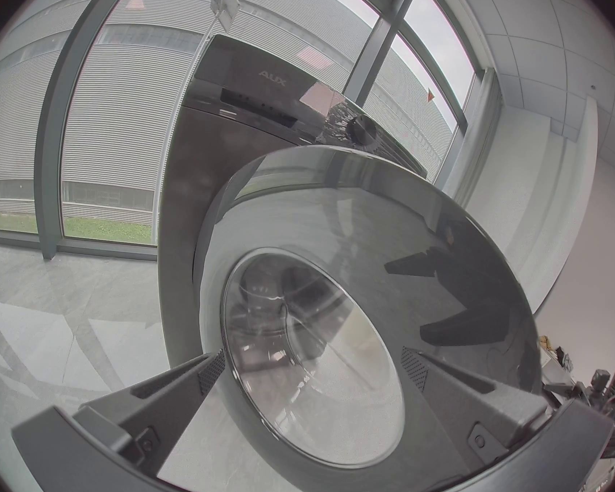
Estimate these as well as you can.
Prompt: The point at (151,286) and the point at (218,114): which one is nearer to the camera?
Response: The point at (218,114).

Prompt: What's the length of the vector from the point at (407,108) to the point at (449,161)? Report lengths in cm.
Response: 91.0 cm.

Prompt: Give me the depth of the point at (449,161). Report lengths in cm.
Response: 162.0 cm.

